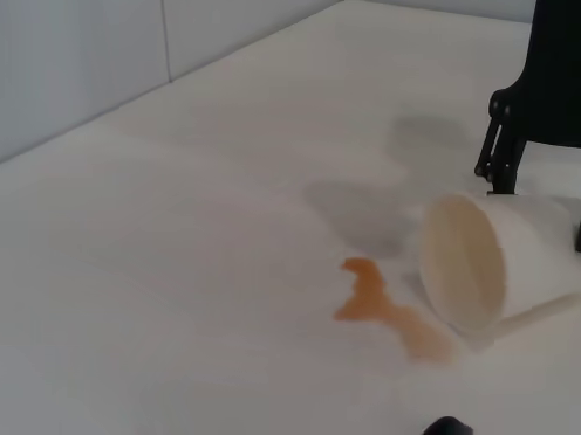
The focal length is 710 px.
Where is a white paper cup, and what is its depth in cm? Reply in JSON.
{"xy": [499, 259], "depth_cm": 35.5}
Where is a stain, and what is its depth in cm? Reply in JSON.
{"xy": [369, 305], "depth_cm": 39.2}
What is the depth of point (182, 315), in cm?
38.2
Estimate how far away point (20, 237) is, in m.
0.442
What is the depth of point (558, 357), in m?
0.360
